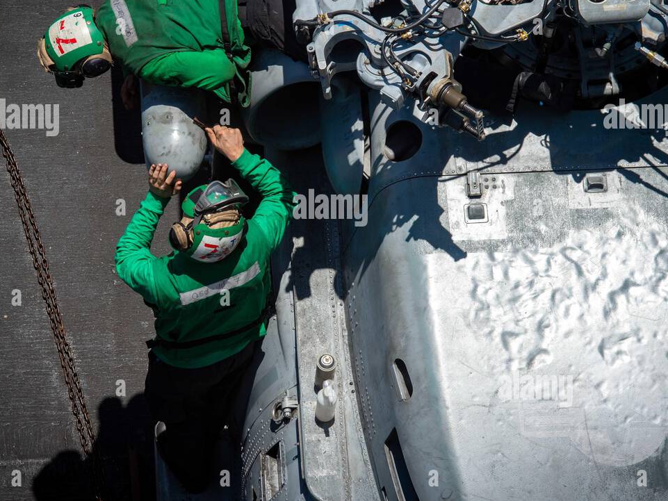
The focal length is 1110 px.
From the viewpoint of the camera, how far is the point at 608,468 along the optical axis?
252 inches

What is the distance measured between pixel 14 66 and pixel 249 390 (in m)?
3.98

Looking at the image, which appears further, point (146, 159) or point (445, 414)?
point (146, 159)

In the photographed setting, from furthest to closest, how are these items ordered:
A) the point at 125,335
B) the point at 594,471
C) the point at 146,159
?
the point at 125,335, the point at 146,159, the point at 594,471

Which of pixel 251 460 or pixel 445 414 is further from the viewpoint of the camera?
pixel 251 460

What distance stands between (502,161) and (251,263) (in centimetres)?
171

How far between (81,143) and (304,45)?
3.33 meters

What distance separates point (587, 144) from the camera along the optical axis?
7.00m

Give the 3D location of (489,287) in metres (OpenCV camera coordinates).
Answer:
(0.94, 0.22, 6.74)

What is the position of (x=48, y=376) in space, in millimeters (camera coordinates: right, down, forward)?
(-2350, 1041, 9126)

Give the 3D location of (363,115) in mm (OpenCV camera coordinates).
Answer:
(195, -899, 7388)

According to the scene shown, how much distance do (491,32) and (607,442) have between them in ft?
8.17

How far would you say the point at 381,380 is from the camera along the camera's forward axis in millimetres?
7114

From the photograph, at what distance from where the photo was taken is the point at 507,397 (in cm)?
655

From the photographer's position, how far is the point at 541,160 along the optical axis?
6988mm

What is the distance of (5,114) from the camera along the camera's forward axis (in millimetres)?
9675

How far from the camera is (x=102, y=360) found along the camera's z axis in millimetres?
9189

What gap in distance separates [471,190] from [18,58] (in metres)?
4.96

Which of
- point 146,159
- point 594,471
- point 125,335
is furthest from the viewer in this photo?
point 125,335

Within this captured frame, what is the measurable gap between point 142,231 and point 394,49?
6.71ft

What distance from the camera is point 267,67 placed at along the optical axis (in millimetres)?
7554

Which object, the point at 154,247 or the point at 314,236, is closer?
the point at 314,236

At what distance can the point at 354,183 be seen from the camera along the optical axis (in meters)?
7.39
